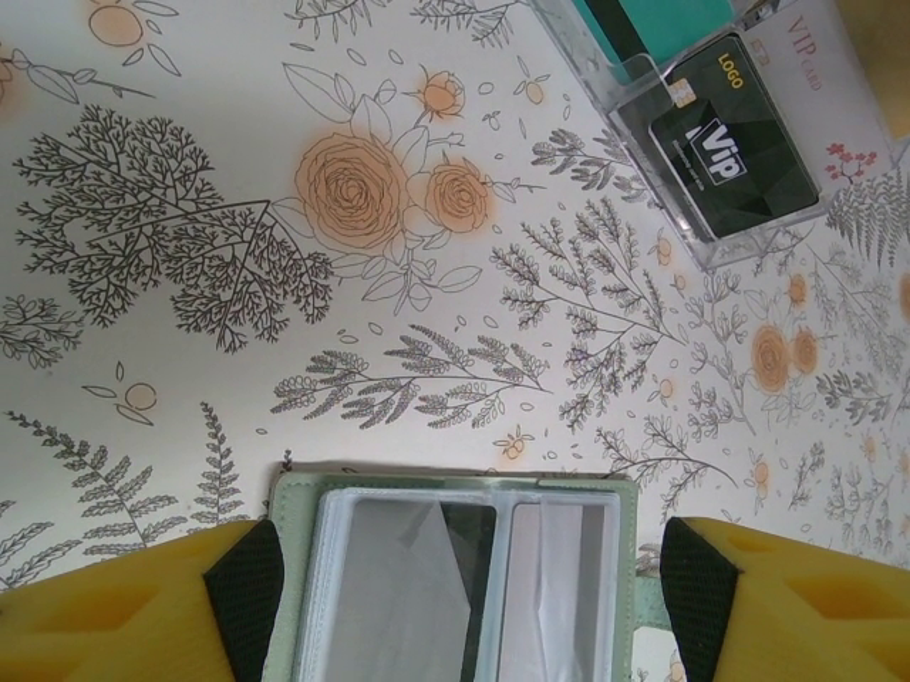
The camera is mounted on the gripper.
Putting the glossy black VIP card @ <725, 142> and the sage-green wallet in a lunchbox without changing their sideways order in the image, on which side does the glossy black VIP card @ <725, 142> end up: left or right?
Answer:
right
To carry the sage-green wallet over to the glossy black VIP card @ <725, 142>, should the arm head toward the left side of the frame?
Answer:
no
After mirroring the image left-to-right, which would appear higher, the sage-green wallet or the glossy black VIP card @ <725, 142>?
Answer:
the glossy black VIP card
